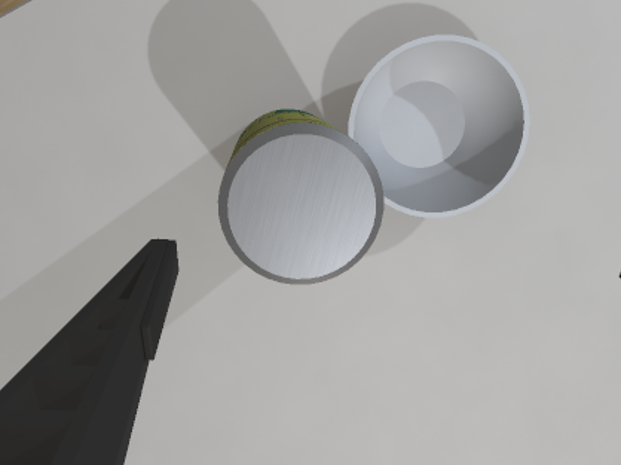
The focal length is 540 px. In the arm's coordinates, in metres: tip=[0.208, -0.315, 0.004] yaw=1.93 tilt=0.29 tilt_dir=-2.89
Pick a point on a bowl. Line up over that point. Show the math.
Bowl: at (441, 124)
Where the gripper would land: (341, 184)
Error right in the image: about 0.077 m
Error up in the image: about 0.016 m
Image right, in the arm's axes = (cos(yaw), sin(yaw)) = (cos(1.93), sin(1.93)) = (-0.352, 0.936)
Image up, in the arm's axes = (-sin(yaw), cos(yaw)) = (-0.936, -0.352)
Move = error right * image right + error up * image up = 0.077 * (-0.352, 0.936) + 0.016 * (-0.936, -0.352) = (-0.042, 0.066) m
Target = tip + move = (0.208, -0.315) + (-0.042, 0.066) = (0.166, -0.249) m
Distance to move = sqrt((-0.042)^2 + 0.066^2) = 0.078 m
Already lined up (within 0.02 m)? 0.078 >= 0.02, so no
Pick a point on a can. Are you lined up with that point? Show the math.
Can: at (299, 199)
Where the gripper would land: (341, 184)
Error right in the image: about -0.016 m
Error up in the image: about -0.006 m
Image right, in the arm's axes = (cos(yaw), sin(yaw)) = (cos(1.93), sin(1.93)) = (-0.352, 0.936)
Image up, in the arm's axes = (-sin(yaw), cos(yaw)) = (-0.936, -0.352)
Move = error right * image right + error up * image up = -0.016 * (-0.352, 0.936) + (-0.006) * (-0.936, -0.352) = (0.011, -0.013) m
Target = tip + move = (0.208, -0.315) + (0.011, -0.013) = (0.219, -0.328) m
Distance to move = sqrt(0.011^2 + (-0.013)^2) = 0.017 m
Lined up (within 0.02 m)? 0.017 < 0.02, so yes
